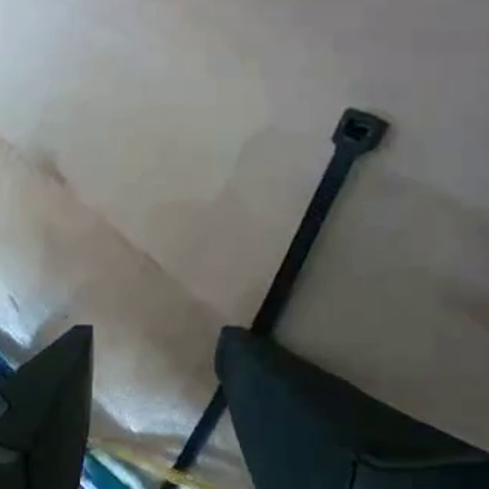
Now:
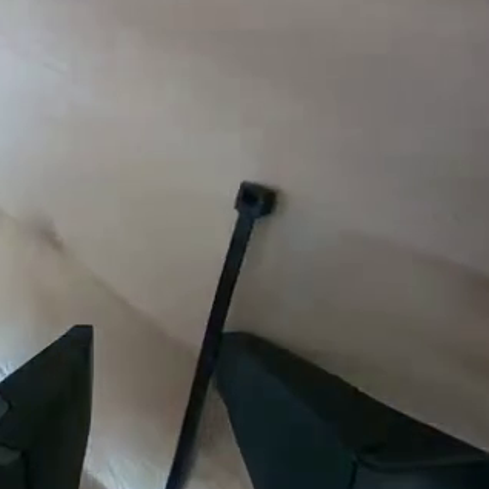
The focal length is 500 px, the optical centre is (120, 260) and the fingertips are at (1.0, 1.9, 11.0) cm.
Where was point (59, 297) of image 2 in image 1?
[68, 235]
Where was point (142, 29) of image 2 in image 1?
out of view
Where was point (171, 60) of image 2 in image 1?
out of view
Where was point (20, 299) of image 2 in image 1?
[32, 236]
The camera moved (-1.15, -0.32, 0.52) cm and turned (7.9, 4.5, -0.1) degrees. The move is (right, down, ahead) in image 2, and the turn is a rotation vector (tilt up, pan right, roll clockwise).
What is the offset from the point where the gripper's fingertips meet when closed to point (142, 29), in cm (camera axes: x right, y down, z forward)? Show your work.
In image 1: out of view, so can't triangulate
Depth by eye ≈ 10.0 cm
Right of the camera = (x − centre x) × depth ÷ focal length = (142 − 120) × 10.0 ÷ 500 = 0.4 cm
Down from the camera = (y − centre y) × depth ÷ focal length = (29 − 260) × 10.0 ÷ 500 = -4.6 cm
From the fingertips = (right, down, depth) − fingertips = (0.4, -4.6, 10.0) − (1.0, 1.9, 11.0) = (-0.6, -6.5, -1.0) cm
Between the fingers? no
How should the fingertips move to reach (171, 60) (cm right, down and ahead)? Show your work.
In image 1: out of view, so can't triangulate
Depth by eye ≈ 9.7 cm
Right of the camera = (x − centre x) × depth ÷ focal length = (171 − 120) × 9.7 ÷ 500 = 1.0 cm
Down from the camera = (y − centre y) × depth ÷ focal length = (60 − 260) × 9.7 ÷ 500 = -3.9 cm
From the fingertips = (right, down, depth) − fingertips = (1.0, -3.9, 9.7) − (1.0, 1.9, 11.0) = (0.0, -5.8, -1.3) cm
Between the fingers? no
